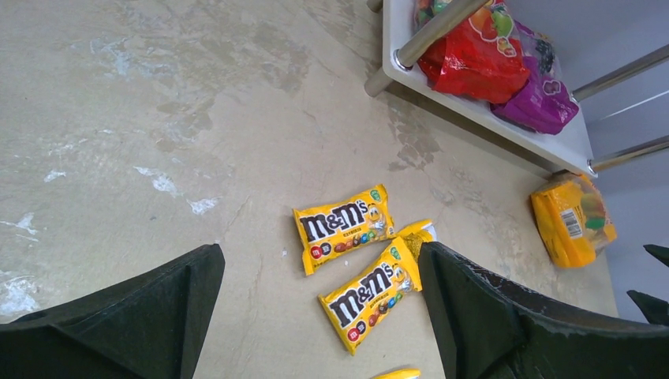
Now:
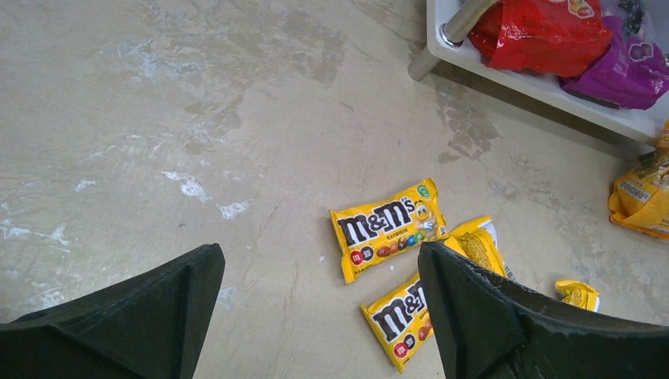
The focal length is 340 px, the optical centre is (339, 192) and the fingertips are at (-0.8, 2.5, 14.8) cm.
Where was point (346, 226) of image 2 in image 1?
[307, 224]
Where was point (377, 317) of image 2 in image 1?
[333, 306]
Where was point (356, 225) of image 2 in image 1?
[316, 223]
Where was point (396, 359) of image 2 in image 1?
[349, 343]
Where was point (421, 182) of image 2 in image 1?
[374, 187]
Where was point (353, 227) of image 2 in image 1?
[314, 224]
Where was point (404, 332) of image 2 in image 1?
[356, 319]
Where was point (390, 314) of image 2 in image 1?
[344, 303]
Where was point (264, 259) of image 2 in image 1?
[231, 252]
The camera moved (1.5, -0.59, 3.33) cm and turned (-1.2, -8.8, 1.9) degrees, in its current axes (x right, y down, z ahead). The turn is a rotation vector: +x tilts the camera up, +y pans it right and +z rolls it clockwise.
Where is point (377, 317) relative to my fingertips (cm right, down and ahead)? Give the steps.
In image 1: (333, 306)
Lens distortion: small
Without the rotation = (333, 306) rotated by (1.2, 8.8, -1.9) degrees = (389, 298)
Disparity in y = 298 − 317 = -19 px
Pixels from centre = 298 − 192 = 106 px
Depth = (focal length × move down − pixels from centre × move ahead) / disparity = (340 × (-0.59) − 106 × 3.33) / (-19) = (-200.6 − 352.98) / (-19) = -553.58 / (-19) = 29.1 cm
Right of the camera = (x − centre x) × depth / focal length = (377 − 339) × 29.1 / 340 = 3.3 cm
Down from the camera = (y − centre y) × depth / focal length = (317 − 192) × 29.1 / 340 = 10.7 cm
Offset = (right, down, depth) − fingertips = (3.3, 10.7, 29.1) − (-0.8, 2.5, 14.8) = (4.1, 8.2, 14.3) cm
Would closing now pinch that exact spot? no
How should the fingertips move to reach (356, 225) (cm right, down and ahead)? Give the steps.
In image 1: (316, 223)
Lens distortion: small
Without the rotation = (316, 223) rotated by (1.2, 8.8, -1.9) degrees = (369, 216)
Disparity in x = 369 − 356 = 13 px
Pixels from centre = 369 − 339 = 30 px
Depth = (focal length × move right − pixels from centre × move ahead) / disparity = (340 × 1.5 − 30 × 3.33) / 13 = (510 − 99.9) / 13 = 410.1 / 13 = 31.5 cm
Right of the camera = (x − centre x) × depth / focal length = (356 − 339) × 31.5 / 340 = 1.6 cm
Down from the camera = (y − centre y) × depth / focal length = (225 − 192) × 31.5 / 340 = 3.1 cm
Offset = (right, down, depth) − fingertips = (1.6, 3.1, 31.5) − (-0.8, 2.5, 14.8) = (2.4, 0.6, 16.7) cm
Would closing now pinch that exact spot? no
